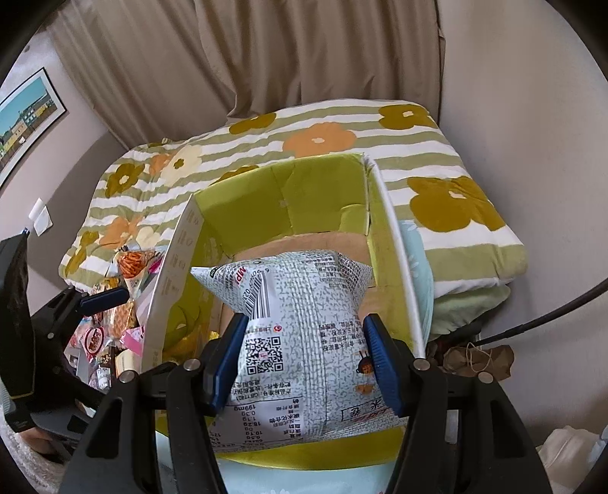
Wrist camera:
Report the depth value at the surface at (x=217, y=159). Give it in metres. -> Roughly 0.955 metres from the viewpoint.
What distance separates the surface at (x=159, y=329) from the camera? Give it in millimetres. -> The depth is 215 millimetres.
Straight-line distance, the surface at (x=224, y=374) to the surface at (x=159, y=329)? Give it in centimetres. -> It's about 19.7 centimetres.
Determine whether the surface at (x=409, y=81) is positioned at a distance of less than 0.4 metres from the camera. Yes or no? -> No.
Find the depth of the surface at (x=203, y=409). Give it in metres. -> 0.061 metres from the camera.
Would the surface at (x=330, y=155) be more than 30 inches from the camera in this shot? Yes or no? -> No.
